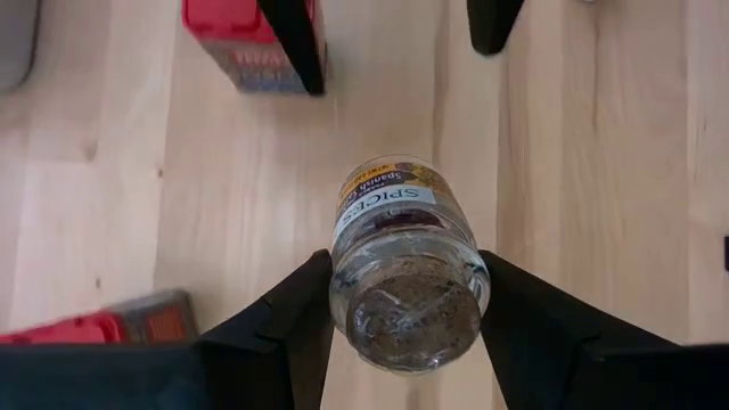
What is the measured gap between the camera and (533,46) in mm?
268

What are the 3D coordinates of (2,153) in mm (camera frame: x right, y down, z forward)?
(-251, -38, 251)

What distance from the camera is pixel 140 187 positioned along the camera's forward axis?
252 millimetres

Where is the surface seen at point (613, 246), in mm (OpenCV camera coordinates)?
(174, 27, 259)

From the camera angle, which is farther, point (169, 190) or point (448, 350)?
point (169, 190)

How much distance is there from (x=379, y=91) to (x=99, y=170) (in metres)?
0.202

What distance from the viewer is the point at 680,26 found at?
0.272m

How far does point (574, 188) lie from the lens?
26.1cm

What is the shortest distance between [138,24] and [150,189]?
4.70 inches

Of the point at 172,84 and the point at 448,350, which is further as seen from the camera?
the point at 172,84

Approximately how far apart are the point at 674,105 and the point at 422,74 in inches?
7.39

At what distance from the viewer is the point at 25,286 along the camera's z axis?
0.245 metres

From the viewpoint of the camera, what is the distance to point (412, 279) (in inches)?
3.07

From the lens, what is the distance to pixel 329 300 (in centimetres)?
8.6

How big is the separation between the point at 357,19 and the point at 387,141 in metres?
0.092

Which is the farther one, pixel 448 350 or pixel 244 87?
pixel 244 87

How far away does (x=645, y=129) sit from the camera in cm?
26.6

